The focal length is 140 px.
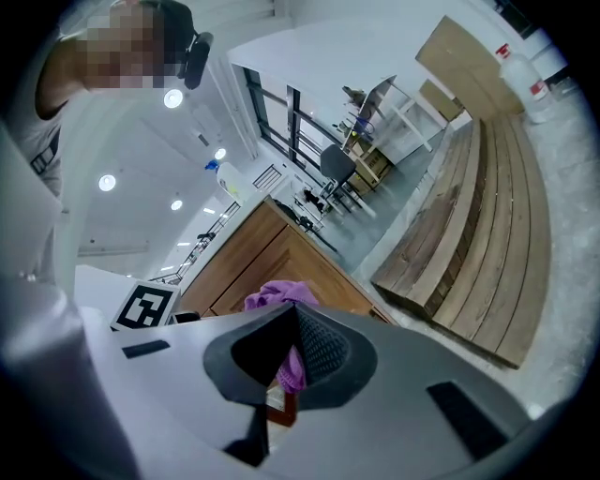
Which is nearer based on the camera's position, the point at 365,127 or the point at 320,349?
the point at 320,349

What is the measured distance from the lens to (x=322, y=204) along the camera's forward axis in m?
5.227

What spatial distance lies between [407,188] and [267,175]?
5.969m

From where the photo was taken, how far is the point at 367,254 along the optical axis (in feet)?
2.295

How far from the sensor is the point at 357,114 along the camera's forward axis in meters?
1.131

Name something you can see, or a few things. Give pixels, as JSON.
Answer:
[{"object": "slatted wooden board", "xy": [479, 253]}]

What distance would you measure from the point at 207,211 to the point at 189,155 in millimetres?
2465

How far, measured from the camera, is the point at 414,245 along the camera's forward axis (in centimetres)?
55.8

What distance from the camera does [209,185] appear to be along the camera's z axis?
5.298 metres

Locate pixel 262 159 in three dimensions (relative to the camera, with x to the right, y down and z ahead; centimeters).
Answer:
(-157.0, -343.3, 591.8)

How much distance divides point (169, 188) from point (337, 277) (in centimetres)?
589.5

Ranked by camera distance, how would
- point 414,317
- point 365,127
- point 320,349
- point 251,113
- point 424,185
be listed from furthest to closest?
point 251,113, point 365,127, point 424,185, point 414,317, point 320,349

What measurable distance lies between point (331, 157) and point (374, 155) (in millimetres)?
905

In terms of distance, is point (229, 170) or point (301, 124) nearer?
point (229, 170)

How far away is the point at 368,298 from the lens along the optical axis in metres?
0.298

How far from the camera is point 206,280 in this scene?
0.951 feet

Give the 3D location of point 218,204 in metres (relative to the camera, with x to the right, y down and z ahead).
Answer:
(-3.417, -1.319, 5.638)

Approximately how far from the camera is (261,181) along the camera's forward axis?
5927 millimetres
